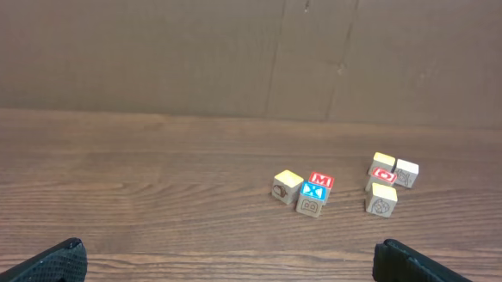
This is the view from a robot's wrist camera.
- The cream-faced block @ [407, 168] or the small wooden block @ [382, 194]: which one is nearer the fingertips?
- The small wooden block
